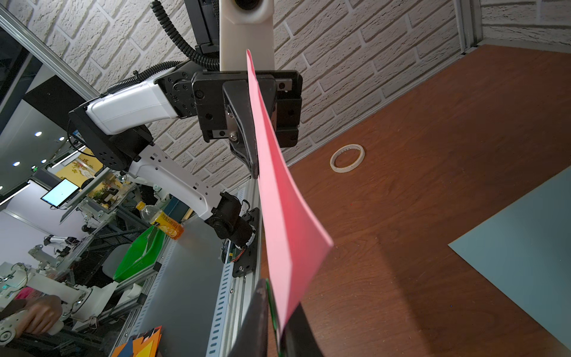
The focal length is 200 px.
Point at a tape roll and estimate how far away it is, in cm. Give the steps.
Pixel: (354, 146)
Endpoints: (331, 167), (363, 149)
Apparent span = sqrt((363 - 331)^2 + (167 - 149)^2) = 37 px
Real span ≈ 9.2 cm
Depth = focal length * real span / apparent span = 200 * 9.2 / 37 = 49.7 cm
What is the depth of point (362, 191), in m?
0.438
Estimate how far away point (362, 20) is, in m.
0.547
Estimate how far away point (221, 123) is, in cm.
19.9
